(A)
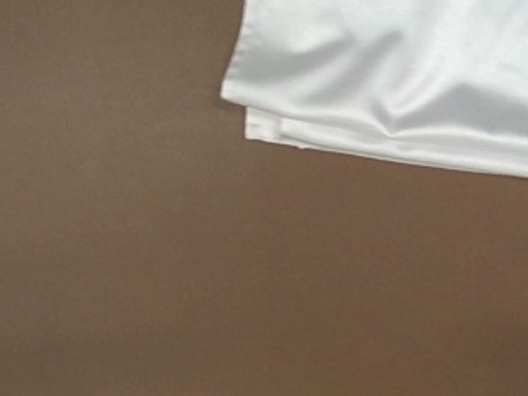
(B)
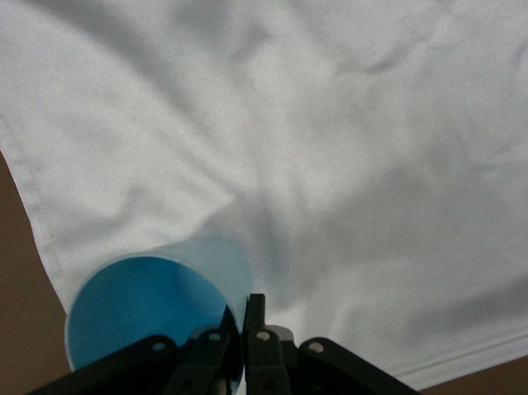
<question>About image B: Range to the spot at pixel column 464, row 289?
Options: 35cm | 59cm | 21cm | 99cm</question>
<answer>21cm</answer>
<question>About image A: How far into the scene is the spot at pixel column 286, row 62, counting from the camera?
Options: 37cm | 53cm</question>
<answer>53cm</answer>
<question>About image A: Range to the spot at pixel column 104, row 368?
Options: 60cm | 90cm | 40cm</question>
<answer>60cm</answer>
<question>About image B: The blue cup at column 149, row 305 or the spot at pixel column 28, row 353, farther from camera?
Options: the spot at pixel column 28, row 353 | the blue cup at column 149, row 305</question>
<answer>the spot at pixel column 28, row 353</answer>
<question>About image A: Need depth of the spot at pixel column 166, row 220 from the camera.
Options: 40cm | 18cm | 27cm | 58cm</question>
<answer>58cm</answer>
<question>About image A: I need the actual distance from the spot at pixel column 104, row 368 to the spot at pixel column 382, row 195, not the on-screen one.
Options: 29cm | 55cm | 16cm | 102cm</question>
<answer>29cm</answer>
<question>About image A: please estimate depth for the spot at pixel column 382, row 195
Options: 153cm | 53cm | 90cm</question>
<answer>53cm</answer>
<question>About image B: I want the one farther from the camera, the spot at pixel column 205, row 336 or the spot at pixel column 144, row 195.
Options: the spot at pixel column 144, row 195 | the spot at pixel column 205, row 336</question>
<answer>the spot at pixel column 144, row 195</answer>
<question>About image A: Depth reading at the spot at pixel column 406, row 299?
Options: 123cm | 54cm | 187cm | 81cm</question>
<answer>54cm</answer>
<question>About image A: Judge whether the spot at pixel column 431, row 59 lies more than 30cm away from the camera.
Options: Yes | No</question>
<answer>Yes</answer>
